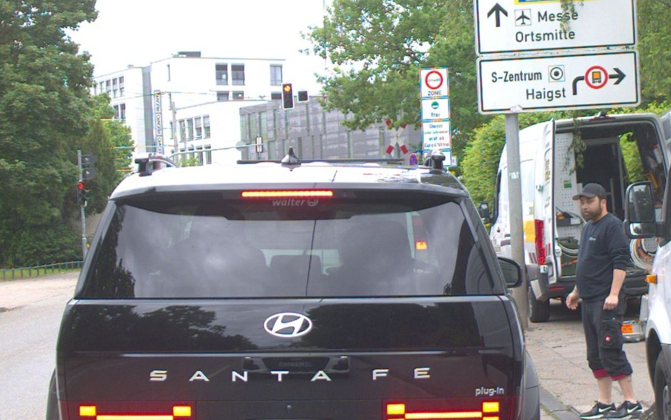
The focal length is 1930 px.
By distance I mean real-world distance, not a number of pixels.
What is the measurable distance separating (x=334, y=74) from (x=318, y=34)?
8.85 ft

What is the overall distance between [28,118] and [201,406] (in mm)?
54405

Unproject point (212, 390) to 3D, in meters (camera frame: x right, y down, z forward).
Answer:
(-0.42, 0.61, 6.62)

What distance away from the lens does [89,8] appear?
6128 cm

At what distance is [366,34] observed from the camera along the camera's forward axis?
63612mm

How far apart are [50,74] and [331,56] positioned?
977 centimetres

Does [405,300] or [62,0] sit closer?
[405,300]

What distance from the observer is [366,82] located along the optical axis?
65100 mm

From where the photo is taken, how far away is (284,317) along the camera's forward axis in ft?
21.9

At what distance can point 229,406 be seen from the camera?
6677 mm

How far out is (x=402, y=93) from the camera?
62.8m

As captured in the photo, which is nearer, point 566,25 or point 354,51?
point 566,25

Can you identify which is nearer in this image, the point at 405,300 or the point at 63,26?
the point at 405,300

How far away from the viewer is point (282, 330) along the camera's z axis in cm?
653

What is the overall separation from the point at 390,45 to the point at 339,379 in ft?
189

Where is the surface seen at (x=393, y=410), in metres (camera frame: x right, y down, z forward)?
(0.20, 0.68, 6.59)

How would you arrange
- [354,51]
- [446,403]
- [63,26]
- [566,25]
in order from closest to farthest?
[446,403], [566,25], [63,26], [354,51]

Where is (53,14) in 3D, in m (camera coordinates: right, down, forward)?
(-9.15, -6.30, 62.99)

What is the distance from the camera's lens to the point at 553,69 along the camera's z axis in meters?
24.0

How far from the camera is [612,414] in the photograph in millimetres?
13783

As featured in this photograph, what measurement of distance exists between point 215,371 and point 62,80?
53.8m

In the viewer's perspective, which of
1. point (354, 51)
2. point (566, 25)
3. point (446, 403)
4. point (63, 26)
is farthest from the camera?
point (354, 51)

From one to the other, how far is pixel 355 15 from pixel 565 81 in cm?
3977
